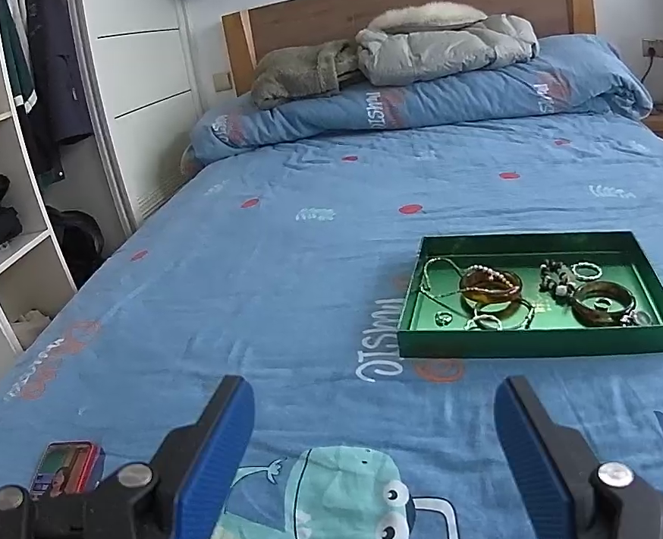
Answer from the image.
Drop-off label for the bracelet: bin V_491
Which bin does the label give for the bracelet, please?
The label gives bin V_491 for the bracelet.

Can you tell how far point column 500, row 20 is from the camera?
135.5 cm

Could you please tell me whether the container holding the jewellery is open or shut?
Open, with no lid on

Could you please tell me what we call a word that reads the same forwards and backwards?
A word that reads the same both ways is called a palindrome.

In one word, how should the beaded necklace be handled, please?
Gently

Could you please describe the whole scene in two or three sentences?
A bed with blue patterned bedding fills most of the view, with a wooden headboard at the far end. A shiny container of jewellery rests on the bedding, and a small red item lies near the lower left corner. Shelves and hanging clothes can be seen on the left, and two gripper fingers reach in from the bottom.

